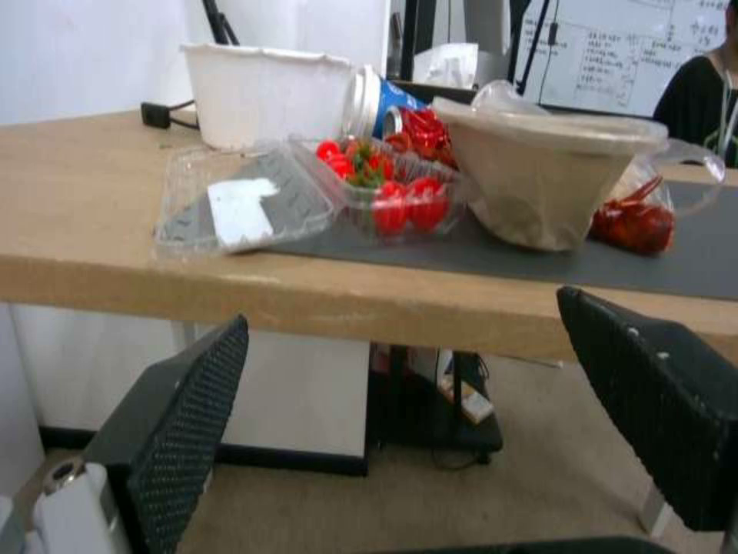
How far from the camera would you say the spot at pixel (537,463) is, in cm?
Roughly 115.5 cm.
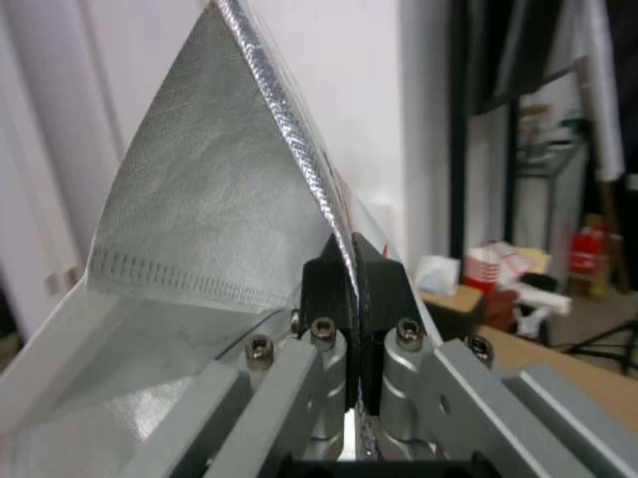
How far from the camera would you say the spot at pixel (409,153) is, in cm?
Roughly 63.2 cm.
